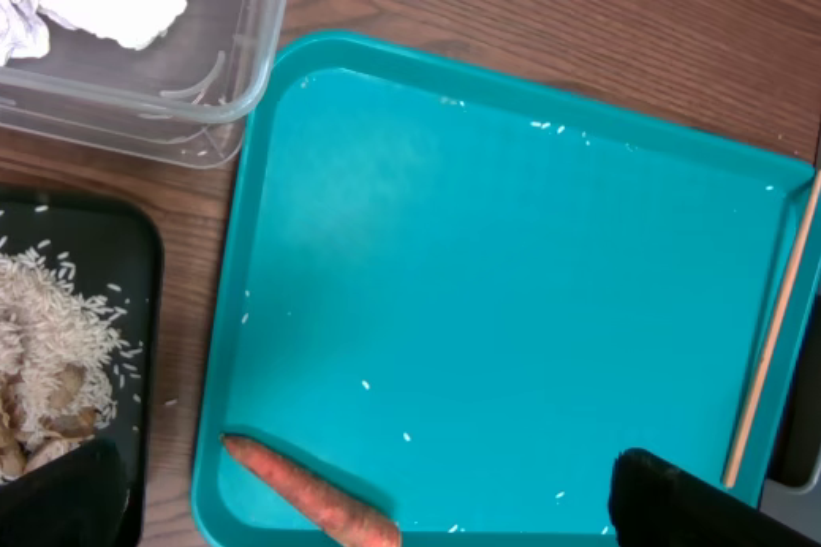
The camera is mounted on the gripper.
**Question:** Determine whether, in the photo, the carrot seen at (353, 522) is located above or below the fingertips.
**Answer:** below

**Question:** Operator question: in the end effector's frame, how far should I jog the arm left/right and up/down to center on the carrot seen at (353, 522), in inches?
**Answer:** 0.4 inches to the left, then 7.2 inches down

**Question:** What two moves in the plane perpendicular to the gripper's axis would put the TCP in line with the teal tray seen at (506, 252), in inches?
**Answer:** 3.4 inches to the right, then 2.0 inches down

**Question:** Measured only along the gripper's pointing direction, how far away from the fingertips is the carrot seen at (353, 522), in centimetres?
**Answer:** 13.6 centimetres

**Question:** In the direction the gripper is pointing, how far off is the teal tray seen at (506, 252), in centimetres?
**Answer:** 22.8 centimetres

